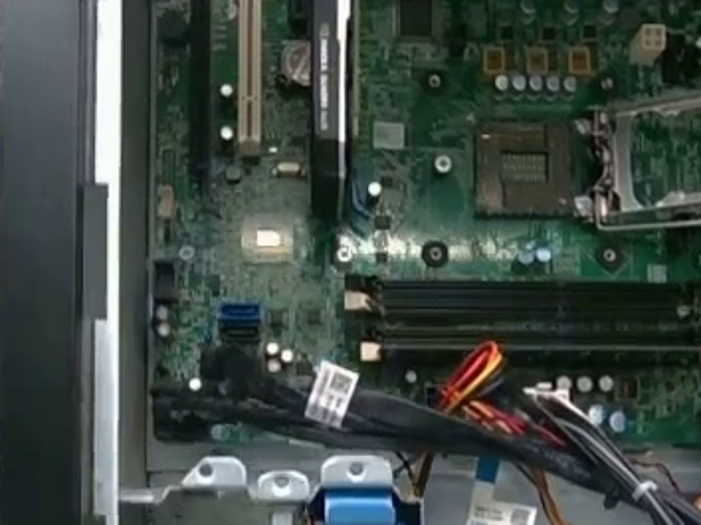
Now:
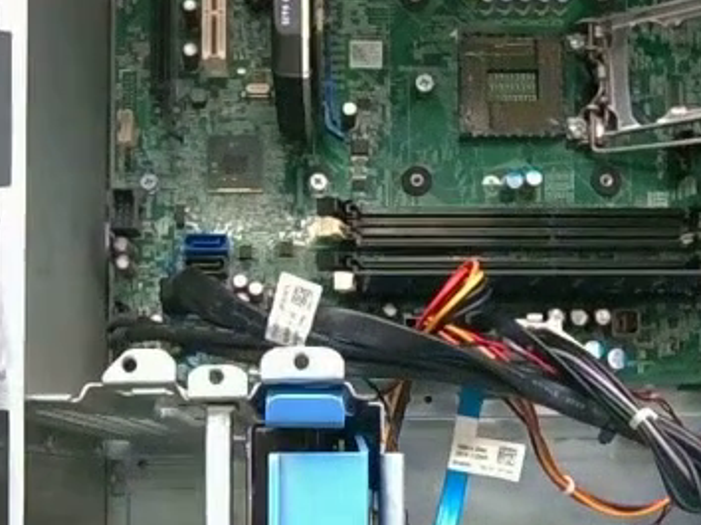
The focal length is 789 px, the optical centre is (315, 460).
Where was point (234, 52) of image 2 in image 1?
[266, 132]
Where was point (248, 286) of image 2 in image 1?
[280, 353]
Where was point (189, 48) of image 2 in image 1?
[226, 132]
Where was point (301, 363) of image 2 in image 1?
[356, 470]
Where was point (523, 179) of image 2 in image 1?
[534, 255]
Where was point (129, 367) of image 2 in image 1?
[205, 472]
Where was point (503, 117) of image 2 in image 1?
[516, 197]
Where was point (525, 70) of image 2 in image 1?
[536, 152]
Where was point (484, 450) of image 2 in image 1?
[499, 512]
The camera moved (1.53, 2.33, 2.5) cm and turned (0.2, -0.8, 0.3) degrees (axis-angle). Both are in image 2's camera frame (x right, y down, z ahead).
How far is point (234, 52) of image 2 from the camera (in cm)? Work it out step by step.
In image 1: (266, 132)
Lens distortion: small
Without the rotation = (266, 132) rotated by (-0.2, 0.8, -0.3) degrees = (275, 136)
Disparity in y = 136 − 52 = 84 px
Pixels from centre = 136 − 460 = -324 px
Depth = (focal length × move down − pixels from centre × move ahead) ÷ disparity = (789 × 2.33 − (-324) × 2.5) ÷ 84 = (1838.37 − (-810)) ÷ 84 = 2648.37 ÷ 84 = 31.5 cm
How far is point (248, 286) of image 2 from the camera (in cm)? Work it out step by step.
In image 1: (280, 353)
Lens distortion: small
Without the rotation = (280, 353) rotated by (-0.2, 0.8, -0.3) degrees = (290, 356)
Disparity in y = 356 − 286 = 70 px
Pixels from centre = 356 − 460 = -104 px
Depth = (focal length × move down − pixels from centre × move ahead) ÷ disparity = (789 × 2.33 − (-104) × 2.5) ÷ 70 = (1838.37 − (-260)) ÷ 70 = 2098.37 ÷ 70 = 30.0 cm
